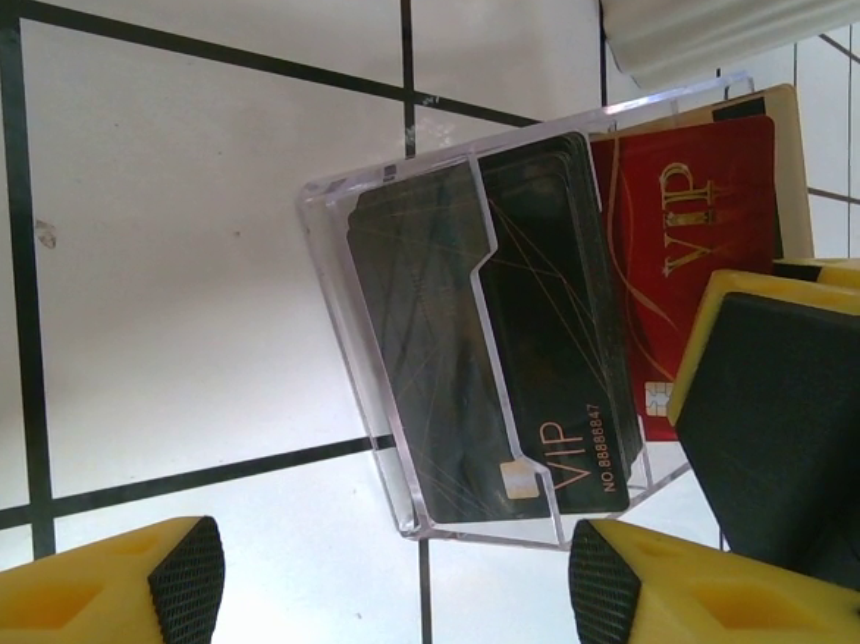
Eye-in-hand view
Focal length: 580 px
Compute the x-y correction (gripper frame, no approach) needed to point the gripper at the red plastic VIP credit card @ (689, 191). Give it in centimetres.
right: 7.2, up: 4.1

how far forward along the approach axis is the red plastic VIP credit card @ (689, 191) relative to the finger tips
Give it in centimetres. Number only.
7.3

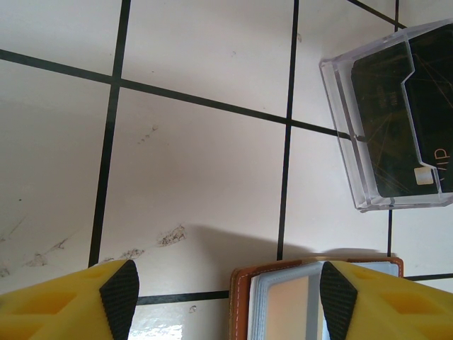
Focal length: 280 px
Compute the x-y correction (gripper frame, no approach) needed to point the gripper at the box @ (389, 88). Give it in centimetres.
right: 10.1, up: 4.2

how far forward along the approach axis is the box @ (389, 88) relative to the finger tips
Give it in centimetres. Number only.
11.1

